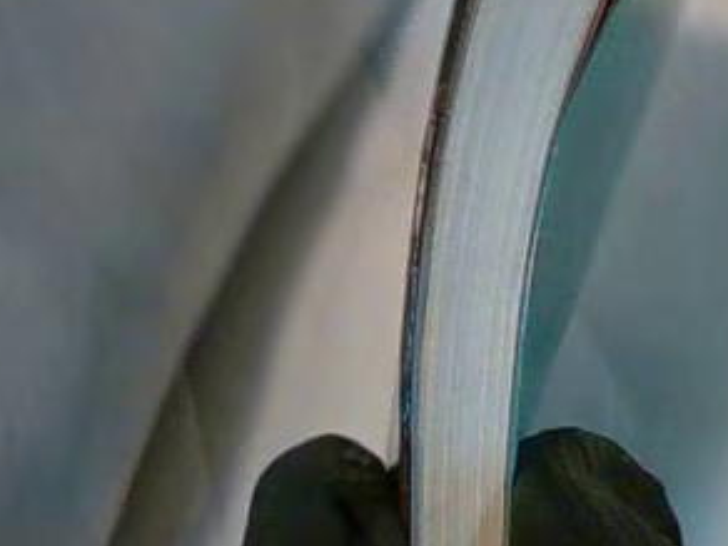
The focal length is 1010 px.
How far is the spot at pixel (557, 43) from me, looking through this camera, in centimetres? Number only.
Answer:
7.3
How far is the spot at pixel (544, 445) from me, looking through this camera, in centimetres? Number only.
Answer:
7.9
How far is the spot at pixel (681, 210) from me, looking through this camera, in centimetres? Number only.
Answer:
28.0
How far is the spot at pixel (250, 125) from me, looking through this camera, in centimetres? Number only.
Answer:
29.0
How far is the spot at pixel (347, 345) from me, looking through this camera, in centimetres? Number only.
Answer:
30.0
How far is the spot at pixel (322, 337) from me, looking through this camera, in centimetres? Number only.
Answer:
30.5
